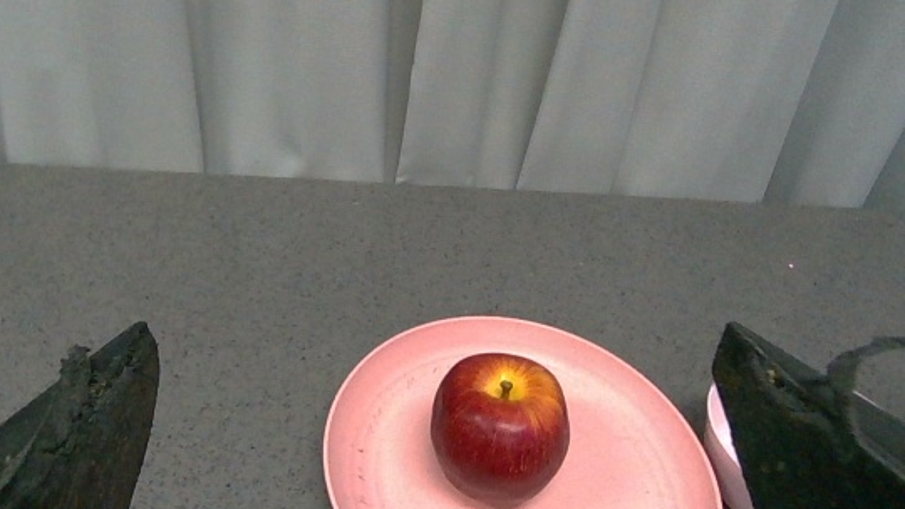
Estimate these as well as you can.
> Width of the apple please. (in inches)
2.9
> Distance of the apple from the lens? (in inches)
13.8
